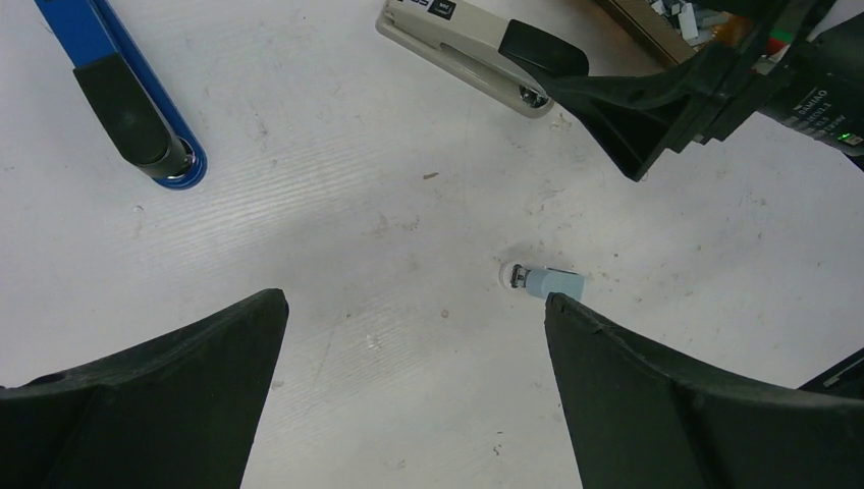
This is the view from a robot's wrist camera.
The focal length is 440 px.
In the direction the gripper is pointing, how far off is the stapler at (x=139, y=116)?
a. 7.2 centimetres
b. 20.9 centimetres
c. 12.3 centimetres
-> c. 12.3 centimetres
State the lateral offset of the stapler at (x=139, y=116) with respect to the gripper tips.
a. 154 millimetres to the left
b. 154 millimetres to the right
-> a. 154 millimetres to the left
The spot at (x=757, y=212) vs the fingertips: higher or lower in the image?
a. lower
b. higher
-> b. higher
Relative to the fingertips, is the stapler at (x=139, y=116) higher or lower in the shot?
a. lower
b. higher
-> b. higher
